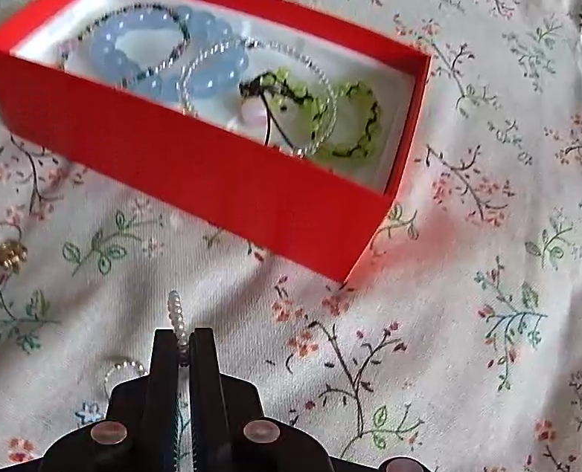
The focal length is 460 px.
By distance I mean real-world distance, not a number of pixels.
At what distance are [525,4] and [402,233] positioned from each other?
257mm

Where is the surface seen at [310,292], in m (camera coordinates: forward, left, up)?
(0.179, -0.008, -0.022)

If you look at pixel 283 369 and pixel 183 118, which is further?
pixel 283 369

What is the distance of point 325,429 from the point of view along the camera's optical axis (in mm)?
155

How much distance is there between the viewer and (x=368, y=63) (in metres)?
0.197

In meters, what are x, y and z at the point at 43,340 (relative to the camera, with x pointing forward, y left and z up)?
(0.154, 0.093, -0.041)

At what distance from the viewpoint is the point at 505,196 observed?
0.222 metres

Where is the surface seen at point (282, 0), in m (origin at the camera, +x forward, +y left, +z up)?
(0.191, -0.001, 0.107)

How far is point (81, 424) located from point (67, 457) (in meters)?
0.092

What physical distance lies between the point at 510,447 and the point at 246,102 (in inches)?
7.04

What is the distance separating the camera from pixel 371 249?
198 mm

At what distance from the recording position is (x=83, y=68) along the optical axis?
173 mm

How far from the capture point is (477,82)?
26.2 cm

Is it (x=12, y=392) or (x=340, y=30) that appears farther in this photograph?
(x=340, y=30)

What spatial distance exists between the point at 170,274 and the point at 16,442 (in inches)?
3.50

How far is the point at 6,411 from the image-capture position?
13.6cm

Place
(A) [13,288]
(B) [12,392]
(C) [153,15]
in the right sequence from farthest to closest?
(C) [153,15]
(A) [13,288]
(B) [12,392]

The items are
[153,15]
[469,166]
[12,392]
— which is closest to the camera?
[12,392]

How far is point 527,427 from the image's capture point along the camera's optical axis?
168mm

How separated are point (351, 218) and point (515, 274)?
0.101 meters

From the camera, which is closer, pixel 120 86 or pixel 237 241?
pixel 120 86

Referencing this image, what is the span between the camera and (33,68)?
149 mm

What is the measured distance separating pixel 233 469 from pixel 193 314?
0.329 ft
